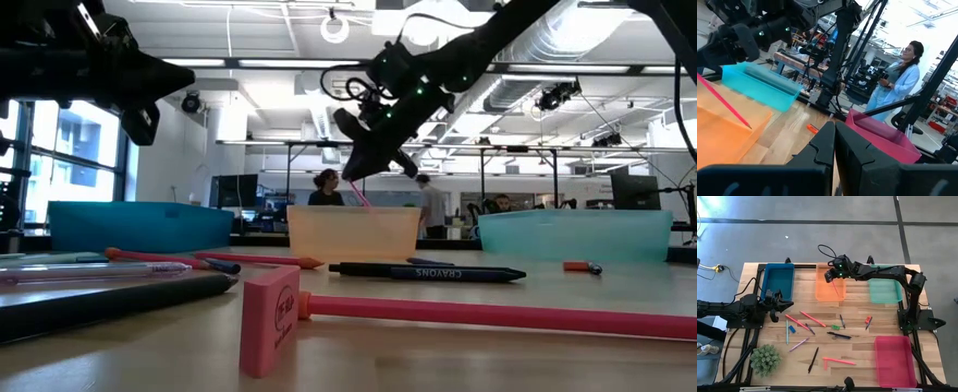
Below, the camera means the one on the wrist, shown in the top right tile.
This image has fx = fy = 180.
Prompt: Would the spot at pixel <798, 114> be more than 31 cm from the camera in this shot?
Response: Yes.

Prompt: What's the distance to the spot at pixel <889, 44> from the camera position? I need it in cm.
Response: It's about 467.8 cm away.

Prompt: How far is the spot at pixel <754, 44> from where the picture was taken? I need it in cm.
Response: I'd estimate 27.3 cm.

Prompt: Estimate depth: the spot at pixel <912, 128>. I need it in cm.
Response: Approximately 76.9 cm.

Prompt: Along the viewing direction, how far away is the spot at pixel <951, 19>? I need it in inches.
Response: Around 166.3 in.

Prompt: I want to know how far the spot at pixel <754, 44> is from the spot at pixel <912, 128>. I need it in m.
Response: Around 0.725 m.

